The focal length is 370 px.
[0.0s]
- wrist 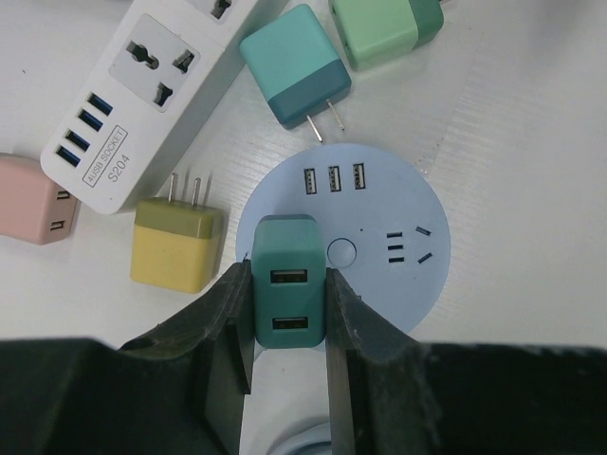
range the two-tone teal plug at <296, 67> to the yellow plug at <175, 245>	10.7 centimeters.
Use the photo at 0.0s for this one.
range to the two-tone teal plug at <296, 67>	17.6 centimeters.
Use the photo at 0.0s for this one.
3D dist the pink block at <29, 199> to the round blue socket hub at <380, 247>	18.4 centimeters.
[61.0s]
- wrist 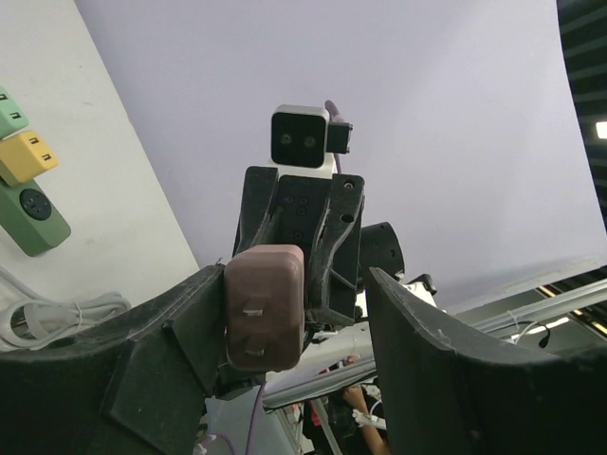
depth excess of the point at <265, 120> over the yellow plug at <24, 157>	41.9 centimeters.
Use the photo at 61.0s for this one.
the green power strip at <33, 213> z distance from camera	38.1 centimeters.
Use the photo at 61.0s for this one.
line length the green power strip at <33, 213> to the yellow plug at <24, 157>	6.3 centimeters.
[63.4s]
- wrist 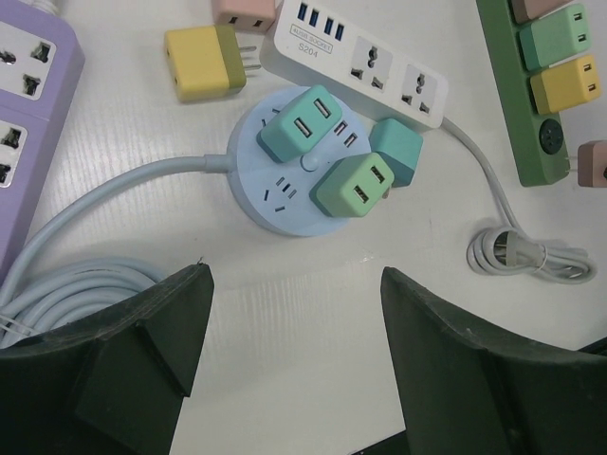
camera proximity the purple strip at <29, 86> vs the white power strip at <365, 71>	The purple strip.
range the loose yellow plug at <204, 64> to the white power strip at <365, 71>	12.0 centimeters.
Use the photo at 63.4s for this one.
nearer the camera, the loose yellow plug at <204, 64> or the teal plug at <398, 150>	The loose yellow plug.
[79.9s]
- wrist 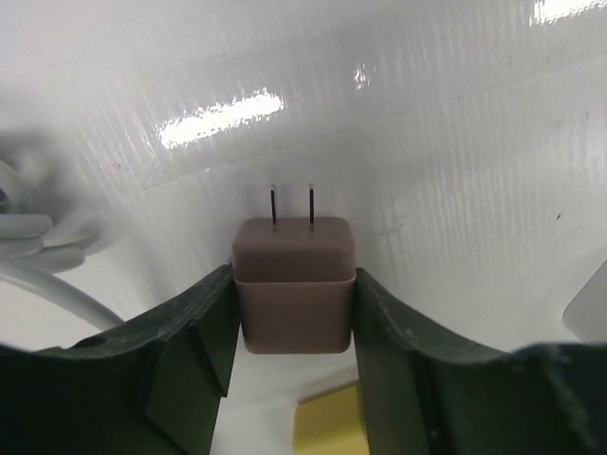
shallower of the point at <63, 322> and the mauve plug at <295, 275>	The mauve plug at <295, 275>.
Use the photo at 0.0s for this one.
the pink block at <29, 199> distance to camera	19.2 centimeters.
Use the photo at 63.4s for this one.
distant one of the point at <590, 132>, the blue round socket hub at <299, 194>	The point at <590, 132>.
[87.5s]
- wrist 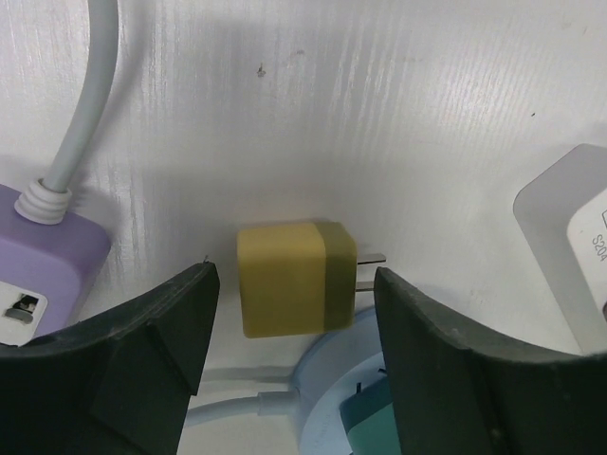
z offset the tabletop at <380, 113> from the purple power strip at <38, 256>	3.7 centimeters.
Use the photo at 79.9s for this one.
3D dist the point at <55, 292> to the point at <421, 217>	12.7 centimeters.
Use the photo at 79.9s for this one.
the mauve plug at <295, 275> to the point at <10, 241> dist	8.9 centimeters.
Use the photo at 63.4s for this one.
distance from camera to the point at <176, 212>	25.7 centimeters.
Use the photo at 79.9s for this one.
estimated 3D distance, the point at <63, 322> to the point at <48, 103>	9.2 centimeters.
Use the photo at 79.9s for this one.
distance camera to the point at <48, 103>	12.9 centimeters.
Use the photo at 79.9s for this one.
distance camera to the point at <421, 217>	14.2 centimeters.
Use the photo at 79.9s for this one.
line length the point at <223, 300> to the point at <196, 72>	7.6 centimeters.
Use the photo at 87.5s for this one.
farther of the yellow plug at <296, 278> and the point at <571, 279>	The point at <571, 279>.
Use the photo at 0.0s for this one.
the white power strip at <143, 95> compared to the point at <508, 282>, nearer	The white power strip at <143, 95>.
